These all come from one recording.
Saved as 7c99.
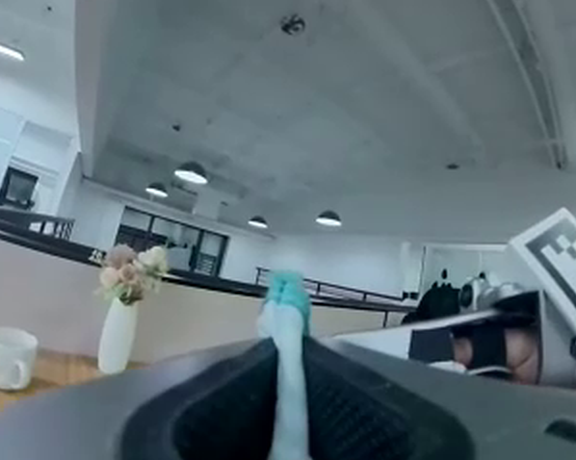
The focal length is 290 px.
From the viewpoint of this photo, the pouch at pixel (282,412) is ten centimetres away.
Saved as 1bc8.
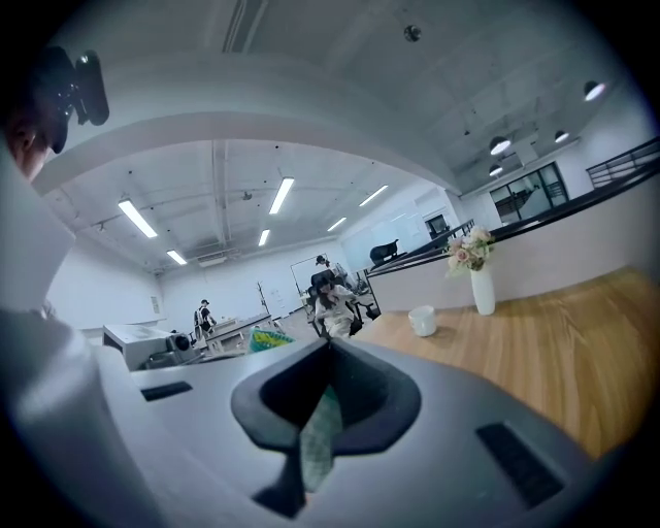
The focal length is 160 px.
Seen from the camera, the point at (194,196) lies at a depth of two hundred thirty-two centimetres.
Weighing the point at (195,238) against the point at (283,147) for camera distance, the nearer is the point at (283,147).
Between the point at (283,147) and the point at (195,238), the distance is three hundred sixty-eight centimetres.
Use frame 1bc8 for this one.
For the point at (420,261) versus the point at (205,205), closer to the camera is the point at (420,261).
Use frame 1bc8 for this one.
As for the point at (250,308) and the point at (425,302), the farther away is the point at (250,308).
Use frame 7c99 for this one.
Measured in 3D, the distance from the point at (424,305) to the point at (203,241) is five hundred twenty-two centimetres.
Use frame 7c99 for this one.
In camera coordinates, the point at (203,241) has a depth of five hundred ninety-four centimetres.
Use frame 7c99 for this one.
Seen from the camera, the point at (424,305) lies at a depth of one hundred thirty-one centimetres.
